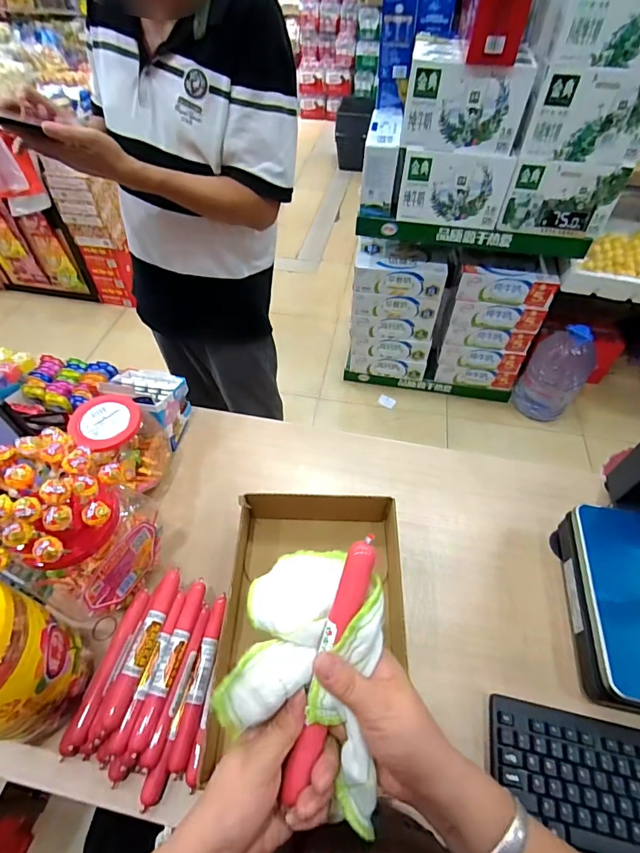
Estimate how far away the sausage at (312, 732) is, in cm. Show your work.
Opposite edges: (367, 537), (288, 808)
Physical size ~ 21.3 cm
Size in the image = sqrt((367 - 288)**2 + (808 - 537)**2) = 282 px
Focal length ~ 430 px
Depth = focal length * physical size / size in the image = 430 * 21.3 / 282 = 32.5 cm
